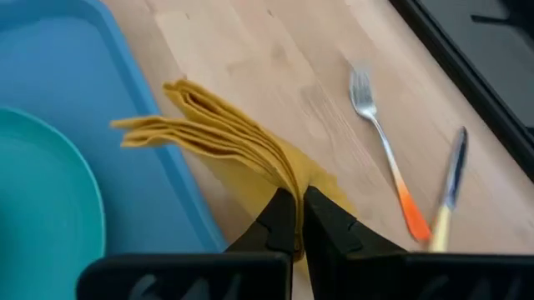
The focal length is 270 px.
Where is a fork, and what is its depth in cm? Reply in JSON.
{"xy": [362, 100], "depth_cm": 31.3}
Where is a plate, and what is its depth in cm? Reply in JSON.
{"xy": [52, 236], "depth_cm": 22.5}
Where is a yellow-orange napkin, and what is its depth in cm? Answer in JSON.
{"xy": [254, 162], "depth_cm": 10.8}
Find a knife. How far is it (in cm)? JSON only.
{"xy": [442, 226], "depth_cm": 27.4}
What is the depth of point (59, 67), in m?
0.278
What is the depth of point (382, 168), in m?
0.291
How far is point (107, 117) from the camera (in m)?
0.268
